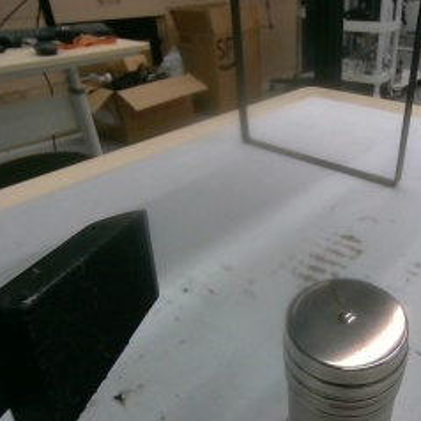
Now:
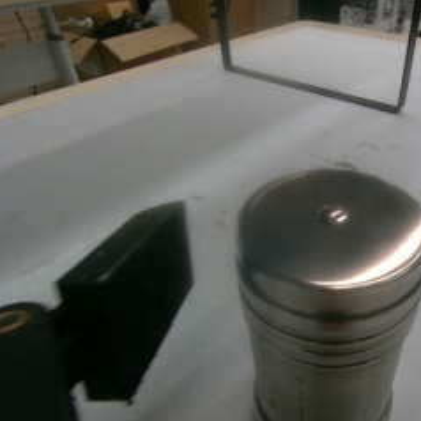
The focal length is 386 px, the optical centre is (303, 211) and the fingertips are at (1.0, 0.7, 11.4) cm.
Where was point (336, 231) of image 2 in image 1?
[348, 328]
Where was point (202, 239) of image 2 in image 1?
[234, 306]
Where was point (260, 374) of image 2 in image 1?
out of view
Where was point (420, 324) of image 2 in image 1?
[410, 381]
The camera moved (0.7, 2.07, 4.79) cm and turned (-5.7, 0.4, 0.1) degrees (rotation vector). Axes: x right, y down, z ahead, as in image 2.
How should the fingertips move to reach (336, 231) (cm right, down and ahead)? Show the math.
Same point in image 1: (348, 328)
Lens distortion: small
Corrected for the turn = (348, 328) rotated by (5.7, -0.4, -0.1) degrees = (344, 287)
Shift in y = 287 - 231 = 56 px
Pixels from centre = 287 - 211 = 76 px
Depth = (focal length * move down - pixels from centre * move ahead) / shift = (386 * 2.07 - 76 * 4.79) / 56 = (799.02 - 364.04) / 56 = 434.98 / 56 = 7.8 cm
Right of the camera = (x - centre x) * depth / focal length = (336 - 303) * 7.8 / 386 = 0.7 cm
Down from the camera = (y - centre y) * depth / focal length = (231 - 211) * 7.8 / 386 = 0.4 cm
Offset = (right, down, depth) - fingertips = (0.7, 0.4, 7.8) - (1.0, 0.7, 11.4) = (-0.3, -0.3, -3.6) cm
Would closing now pinch that exact spot? maybe
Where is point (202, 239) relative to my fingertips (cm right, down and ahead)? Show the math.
Same point in image 1: (234, 306)
Lens distortion: small
Corrected for the turn = (234, 306) rotated by (5.7, -0.4, -0.1) degrees = (233, 266)
Shift in x = 233 - 202 = 31 px
Pixels from centre = 233 - 303 = -70 px
Depth = (focal length * move right - pixels from centre * move ahead) / shift = (386 * 0.7 - (-70) * 4.79) / 31 = (270.2 - (-335.3)) / 31 = 605.5 / 31 = 19.5 cm
Right of the camera = (x - centre x) * depth / focal length = (202 - 303) * 19.5 / 386 = -5.1 cm
Down from the camera = (y - centre y) * depth / focal length = (239 - 211) * 19.5 / 386 = 1.4 cm
Offset = (right, down, depth) - fingertips = (-5.1, 1.4, 19.5) - (1.0, 0.7, 11.4) = (-6.1, 0.7, 8.1) cm
Would closing now pinch that exact spot? no
